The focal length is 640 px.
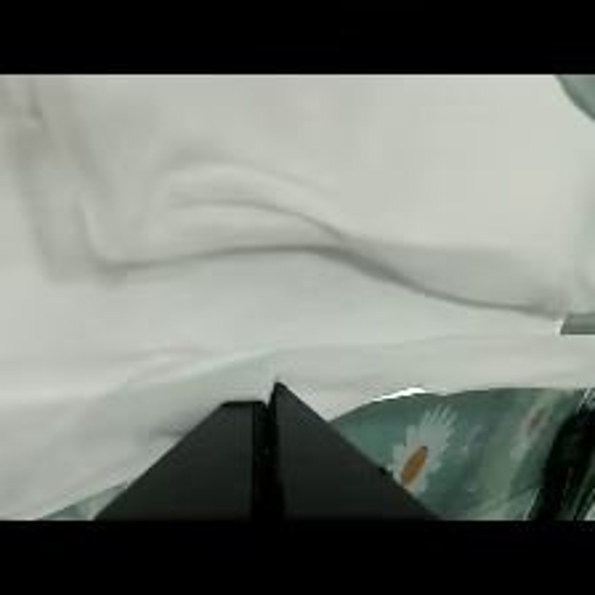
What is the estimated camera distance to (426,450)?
554 millimetres

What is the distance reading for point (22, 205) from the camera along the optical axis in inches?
8.23

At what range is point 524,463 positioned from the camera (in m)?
0.817

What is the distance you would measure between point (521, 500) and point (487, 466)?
0.761 ft

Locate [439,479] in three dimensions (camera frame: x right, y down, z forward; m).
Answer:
(0.155, 0.164, 0.609)

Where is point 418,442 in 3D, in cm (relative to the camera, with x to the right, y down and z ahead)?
(11.8, 11.2, 53.2)

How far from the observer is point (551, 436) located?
85.5 centimetres

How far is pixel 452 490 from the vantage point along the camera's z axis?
65.1 centimetres

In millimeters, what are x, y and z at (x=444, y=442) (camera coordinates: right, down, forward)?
(152, 122, 577)

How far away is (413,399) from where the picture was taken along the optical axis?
490mm

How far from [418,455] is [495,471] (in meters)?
0.242

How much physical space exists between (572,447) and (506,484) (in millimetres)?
193

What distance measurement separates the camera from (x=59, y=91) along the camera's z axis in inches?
7.87

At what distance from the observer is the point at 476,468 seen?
0.679 m

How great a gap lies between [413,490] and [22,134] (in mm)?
474

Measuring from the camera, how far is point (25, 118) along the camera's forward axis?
0.197 m
